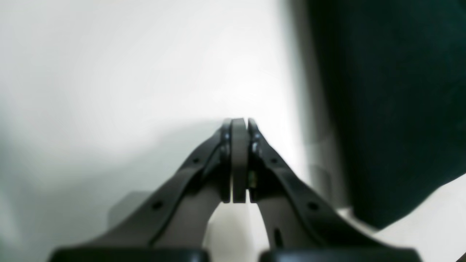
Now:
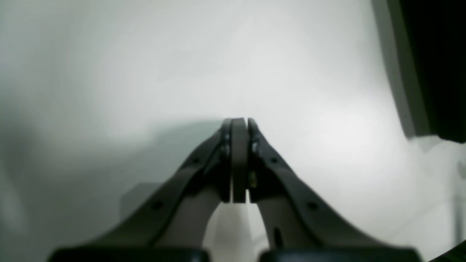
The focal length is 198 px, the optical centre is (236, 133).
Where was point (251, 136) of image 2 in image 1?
on the gripper
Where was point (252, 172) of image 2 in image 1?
on the gripper
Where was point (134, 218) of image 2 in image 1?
on the gripper
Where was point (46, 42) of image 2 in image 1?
out of view
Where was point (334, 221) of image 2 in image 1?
on the gripper
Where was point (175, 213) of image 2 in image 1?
on the gripper
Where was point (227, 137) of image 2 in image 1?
on the gripper
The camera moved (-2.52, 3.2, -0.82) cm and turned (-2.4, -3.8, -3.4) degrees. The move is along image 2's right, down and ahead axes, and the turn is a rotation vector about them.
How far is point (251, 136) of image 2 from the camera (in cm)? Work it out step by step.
In image 1: it moves with the camera, so can't triangulate
Estimated depth ~ 10.1 cm
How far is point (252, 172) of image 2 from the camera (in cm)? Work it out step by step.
In image 1: it moves with the camera, so can't triangulate
Estimated depth ~ 9.7 cm
